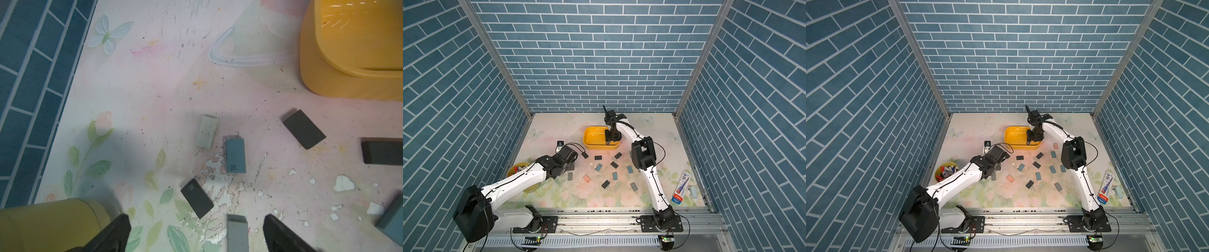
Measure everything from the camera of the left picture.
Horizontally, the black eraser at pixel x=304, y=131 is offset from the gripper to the right.
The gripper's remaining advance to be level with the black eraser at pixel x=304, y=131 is 10 cm.
